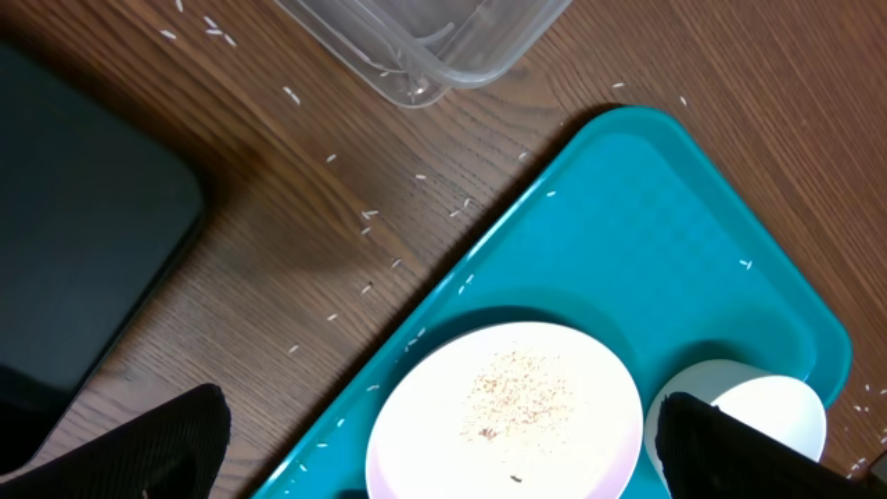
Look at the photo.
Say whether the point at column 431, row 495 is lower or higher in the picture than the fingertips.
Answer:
Lower.
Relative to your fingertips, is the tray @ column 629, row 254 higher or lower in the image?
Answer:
Higher.
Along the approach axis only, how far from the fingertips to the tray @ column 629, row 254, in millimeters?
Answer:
~195 millimeters.
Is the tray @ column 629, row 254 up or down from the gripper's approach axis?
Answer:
Down.
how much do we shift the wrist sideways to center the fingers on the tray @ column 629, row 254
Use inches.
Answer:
4.8 inches right.
